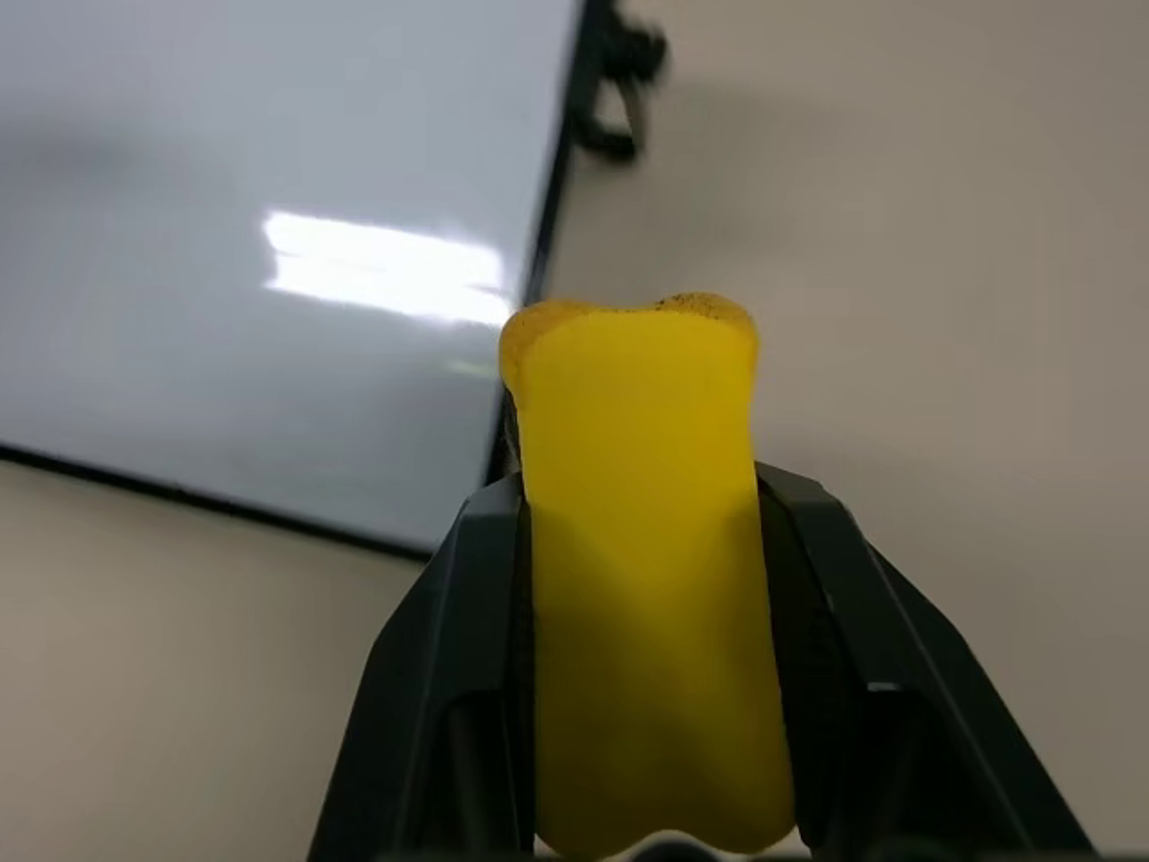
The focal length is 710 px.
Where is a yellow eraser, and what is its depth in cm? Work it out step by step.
Location: (659, 735)
Endpoints: (626, 310), (665, 828)
Size in pixels = √((665 − 626)² + (828 − 310)²) = 519 px
True size ≈ 5.8 cm
Distance from the camera = focal length × true size ÷ size in pixels = 710 × 5.8 ÷ 519 = 7.9 cm
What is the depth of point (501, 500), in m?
0.085
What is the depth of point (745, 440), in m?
0.087
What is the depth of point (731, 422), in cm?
8.6
